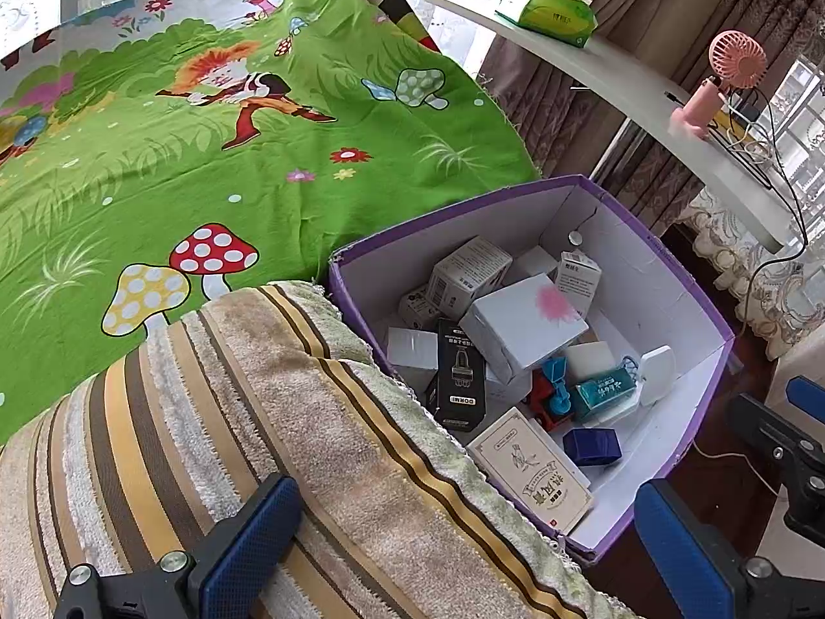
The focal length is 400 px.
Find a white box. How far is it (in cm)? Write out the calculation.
Position in the image: (519, 325)
Endpoints: (498, 289), (546, 357)
Size in pixels = √((546 - 498)² + (357 - 289)²) = 83 px
Real size ≈ 6.6 cm
Distance from the camera = focal length · real size / size in pixels = 400 · 6.6 / 83 = 31.8 cm
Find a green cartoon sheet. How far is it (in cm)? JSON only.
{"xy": [181, 146], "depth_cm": 25.2}
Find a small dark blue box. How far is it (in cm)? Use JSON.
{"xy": [591, 447], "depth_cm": 33.4}
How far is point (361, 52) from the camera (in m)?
0.343
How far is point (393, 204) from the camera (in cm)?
27.7
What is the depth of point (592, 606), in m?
0.114
